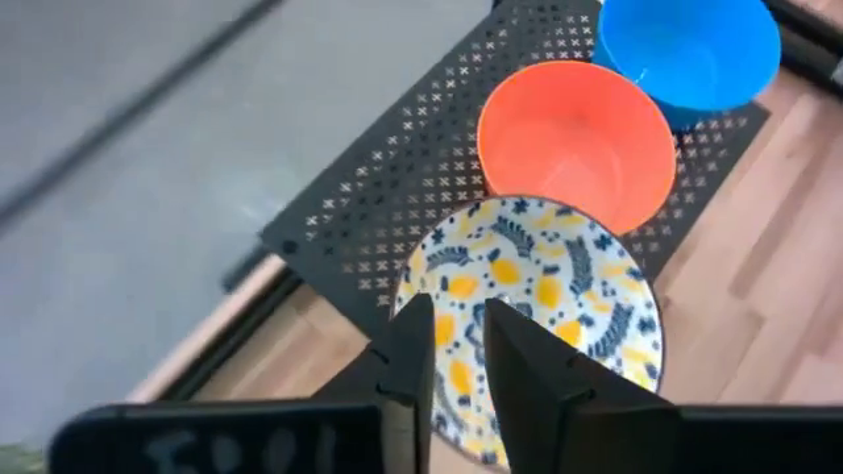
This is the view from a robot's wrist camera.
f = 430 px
The blue bowl at column 694, row 48 lies to the gripper's right.
The gripper is lined up with the orange bowl at column 574, row 138 once it moves 93 mm to the right and 21 mm up.
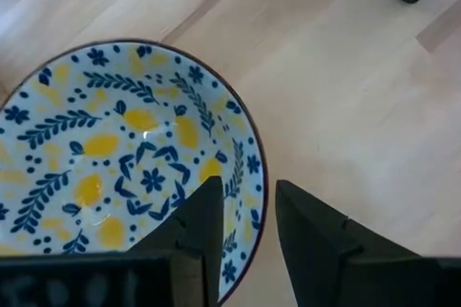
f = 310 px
The patterned bowl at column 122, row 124 lies to the gripper's left.
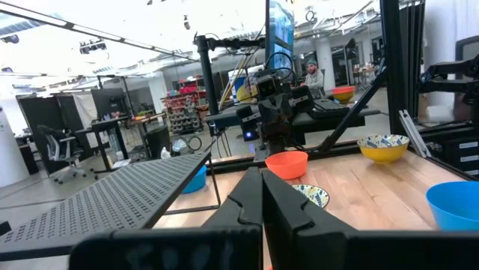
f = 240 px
The blue bowl at column 451, row 196 lies to the gripper's right.
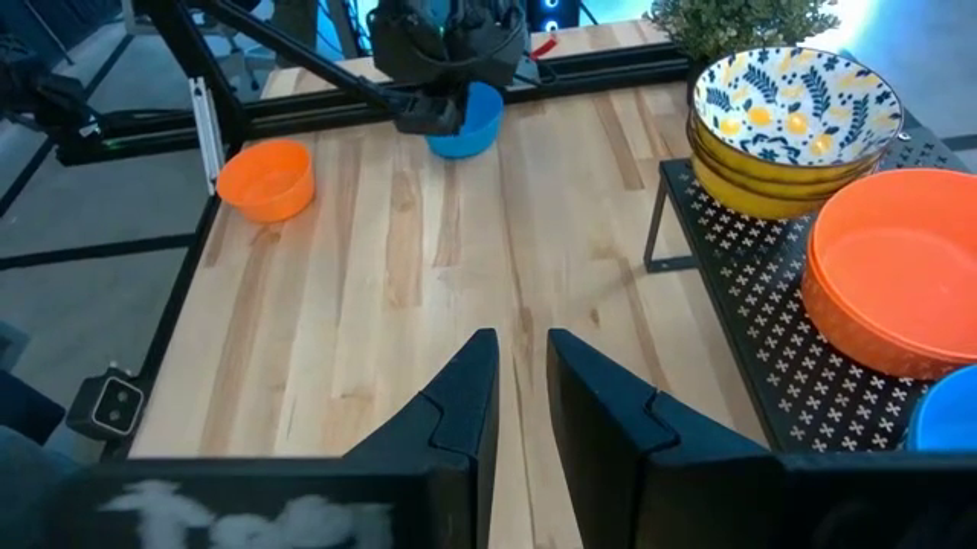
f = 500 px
The cream patterned mini bowl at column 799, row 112 lies to the gripper's right.
